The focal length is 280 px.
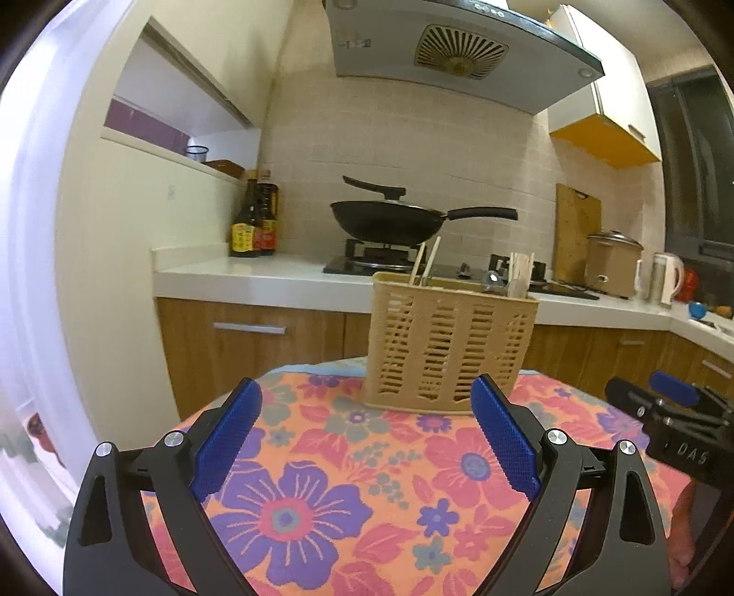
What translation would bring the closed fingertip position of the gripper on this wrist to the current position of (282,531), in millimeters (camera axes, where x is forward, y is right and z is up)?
(13, -59, -125)

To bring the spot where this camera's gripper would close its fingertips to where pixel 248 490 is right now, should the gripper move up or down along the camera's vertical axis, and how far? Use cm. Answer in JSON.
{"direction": "down", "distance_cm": 11.3}

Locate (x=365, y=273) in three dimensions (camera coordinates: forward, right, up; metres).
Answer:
(0.569, -0.003, 0.061)

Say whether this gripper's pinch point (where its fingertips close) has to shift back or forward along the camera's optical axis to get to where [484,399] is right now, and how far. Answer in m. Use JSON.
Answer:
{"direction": "back", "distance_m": 0.033}

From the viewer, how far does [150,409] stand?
436mm

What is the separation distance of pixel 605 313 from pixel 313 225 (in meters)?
1.00

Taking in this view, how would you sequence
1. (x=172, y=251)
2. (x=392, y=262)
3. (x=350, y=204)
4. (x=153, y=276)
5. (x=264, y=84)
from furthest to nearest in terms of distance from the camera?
(x=264, y=84)
(x=392, y=262)
(x=350, y=204)
(x=172, y=251)
(x=153, y=276)

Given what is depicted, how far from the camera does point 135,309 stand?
0.41 m

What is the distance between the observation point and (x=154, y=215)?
431mm

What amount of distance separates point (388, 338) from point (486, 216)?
0.48m

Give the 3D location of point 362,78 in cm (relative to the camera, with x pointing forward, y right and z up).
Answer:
(89.0, -1.7, 93.1)

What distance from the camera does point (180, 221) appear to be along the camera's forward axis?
1.754 feet

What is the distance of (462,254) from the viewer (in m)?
1.07

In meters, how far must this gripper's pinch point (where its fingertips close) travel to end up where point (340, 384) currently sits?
0.24

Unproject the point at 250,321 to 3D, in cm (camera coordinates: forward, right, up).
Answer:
(49.2, -21.6, -3.2)

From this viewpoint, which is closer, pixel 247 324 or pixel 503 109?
pixel 247 324

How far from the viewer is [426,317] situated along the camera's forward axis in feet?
0.92

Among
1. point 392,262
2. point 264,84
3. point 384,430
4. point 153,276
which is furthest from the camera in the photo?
point 264,84

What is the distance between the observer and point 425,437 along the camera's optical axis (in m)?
0.27

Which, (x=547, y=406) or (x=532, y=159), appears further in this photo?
(x=532, y=159)

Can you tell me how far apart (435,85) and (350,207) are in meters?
0.80

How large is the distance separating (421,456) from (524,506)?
112 mm

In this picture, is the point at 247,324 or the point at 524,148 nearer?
the point at 247,324

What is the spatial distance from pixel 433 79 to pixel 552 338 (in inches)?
41.76

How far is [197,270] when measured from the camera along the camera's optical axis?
19.51 inches

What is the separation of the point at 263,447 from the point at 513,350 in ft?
0.93

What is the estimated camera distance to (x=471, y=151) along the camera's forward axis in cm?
97.7
